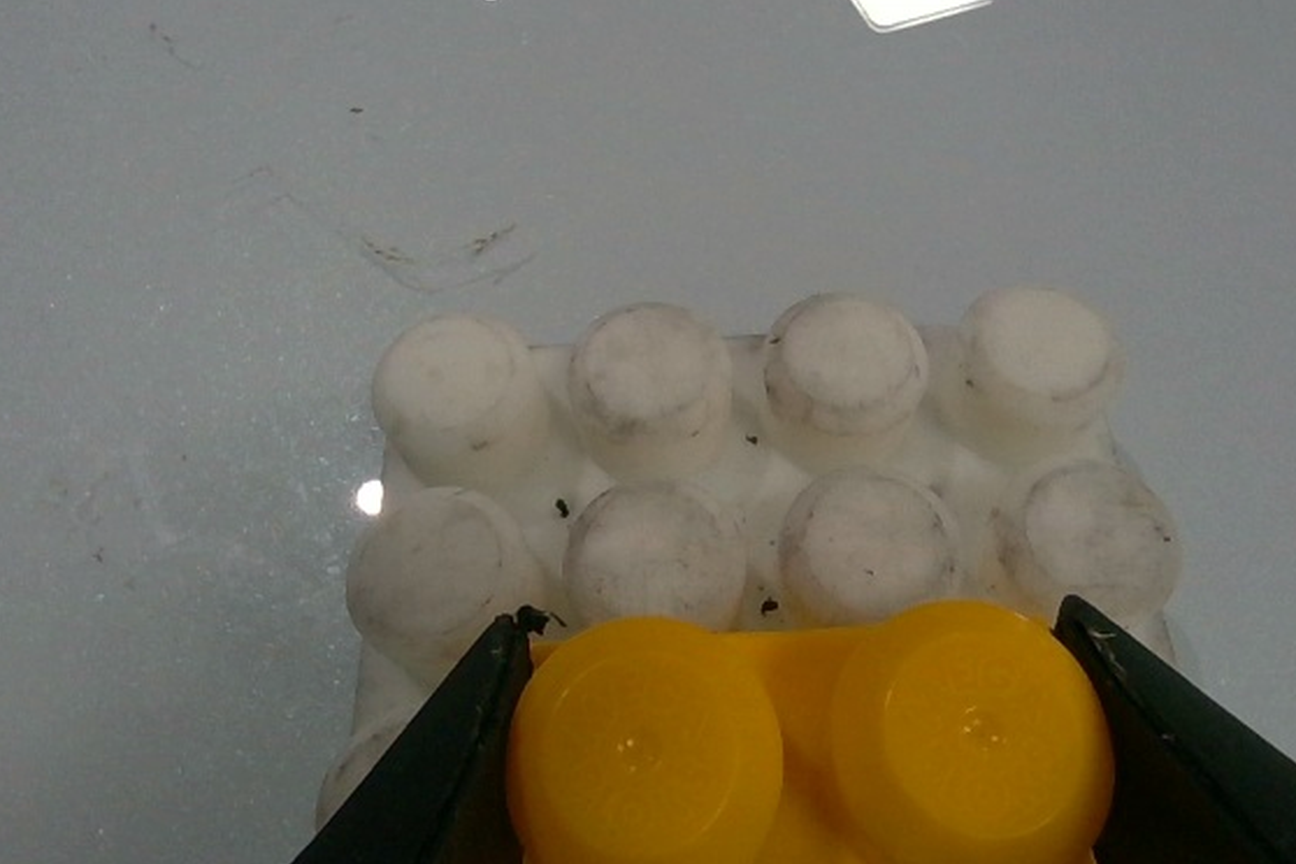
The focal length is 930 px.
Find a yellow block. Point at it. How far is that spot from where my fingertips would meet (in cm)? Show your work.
Where the fingertips would meet: at (762, 608), depth ~ 10.2 cm
Yellow block: at (909, 769), depth ~ 8.1 cm
Ahead = object depth - fingertip depth = 8.1 - 10.2 = -2.1 cm
Right of the fingertips ~ 1.1 cm
Down from the fingertips ~ 1.0 cm
Total distance = sqrt(ahead**2 + right**2 + down**2) = sqrt((-2.1)**2 + 1.1**2 + 1.0**2) = 2.6 cm
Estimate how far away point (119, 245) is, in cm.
19.9
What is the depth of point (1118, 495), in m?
0.132
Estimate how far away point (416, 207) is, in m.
0.202
